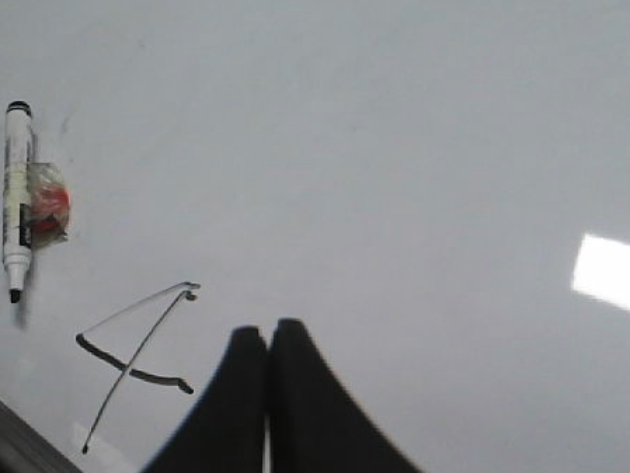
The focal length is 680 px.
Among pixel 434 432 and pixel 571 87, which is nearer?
pixel 434 432

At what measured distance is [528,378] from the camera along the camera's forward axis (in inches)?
10.96

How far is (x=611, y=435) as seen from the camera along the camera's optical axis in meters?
0.261

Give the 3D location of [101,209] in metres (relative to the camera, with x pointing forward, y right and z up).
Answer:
(0.395, -0.125, 0.015)

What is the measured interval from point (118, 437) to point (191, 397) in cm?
3.9

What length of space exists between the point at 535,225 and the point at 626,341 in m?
0.059

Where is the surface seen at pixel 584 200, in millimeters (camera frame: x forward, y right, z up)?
(302, 115, 16)

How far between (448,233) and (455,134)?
0.177 ft

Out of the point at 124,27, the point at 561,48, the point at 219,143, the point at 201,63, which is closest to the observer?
the point at 561,48

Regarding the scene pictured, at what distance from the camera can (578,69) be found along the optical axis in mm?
330

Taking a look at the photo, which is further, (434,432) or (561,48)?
(561,48)

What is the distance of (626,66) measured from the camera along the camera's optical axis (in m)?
0.322

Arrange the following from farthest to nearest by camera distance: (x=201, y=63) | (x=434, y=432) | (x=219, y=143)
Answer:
(x=201, y=63)
(x=219, y=143)
(x=434, y=432)

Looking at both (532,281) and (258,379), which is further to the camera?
(532,281)

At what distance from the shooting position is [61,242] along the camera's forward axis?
1.288 ft

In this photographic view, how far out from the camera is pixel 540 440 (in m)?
0.267

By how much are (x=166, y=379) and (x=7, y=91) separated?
0.269m

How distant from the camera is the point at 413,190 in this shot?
33.2 centimetres

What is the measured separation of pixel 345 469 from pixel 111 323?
29.9cm

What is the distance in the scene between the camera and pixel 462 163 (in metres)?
0.329

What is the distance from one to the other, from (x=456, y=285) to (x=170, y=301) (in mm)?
142

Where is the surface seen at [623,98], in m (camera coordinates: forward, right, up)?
(0.316, 0.138, 0.062)

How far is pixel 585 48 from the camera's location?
33.3 cm
